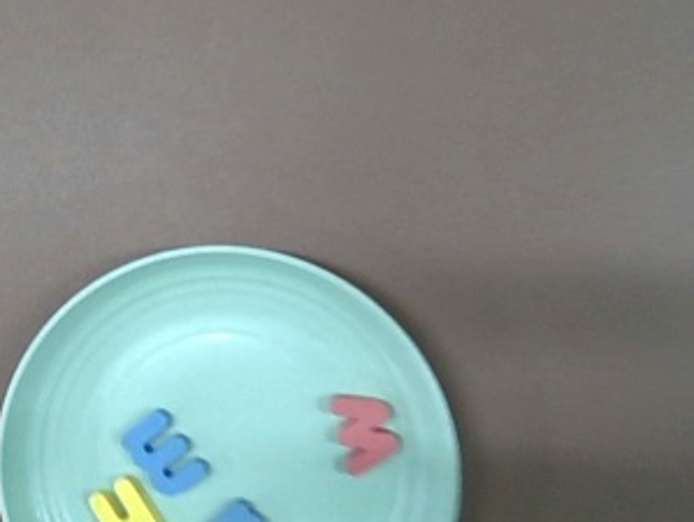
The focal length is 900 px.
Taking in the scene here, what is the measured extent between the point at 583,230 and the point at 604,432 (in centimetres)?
8.7

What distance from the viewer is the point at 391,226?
39.5 centimetres

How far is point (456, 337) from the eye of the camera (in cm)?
39.7

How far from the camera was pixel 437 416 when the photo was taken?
376mm

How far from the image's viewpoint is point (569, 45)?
394 millimetres

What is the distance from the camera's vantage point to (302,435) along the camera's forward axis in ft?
1.279

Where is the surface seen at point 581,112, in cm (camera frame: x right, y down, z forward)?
(9.5, -6.0, 39.5)

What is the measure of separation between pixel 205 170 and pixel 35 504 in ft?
0.548

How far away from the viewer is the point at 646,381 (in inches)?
15.72

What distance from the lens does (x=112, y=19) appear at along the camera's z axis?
1.280 feet

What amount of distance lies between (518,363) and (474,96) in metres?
0.114

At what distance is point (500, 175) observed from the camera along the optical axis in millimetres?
395

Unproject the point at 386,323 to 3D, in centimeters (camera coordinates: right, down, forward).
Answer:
(1.5, 2.6, 37.3)

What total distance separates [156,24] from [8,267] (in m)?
0.127

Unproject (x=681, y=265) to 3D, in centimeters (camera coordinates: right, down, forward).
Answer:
(13.7, 0.3, 39.8)

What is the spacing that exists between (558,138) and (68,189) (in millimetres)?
211

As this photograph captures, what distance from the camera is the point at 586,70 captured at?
395mm

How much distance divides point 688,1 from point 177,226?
228mm
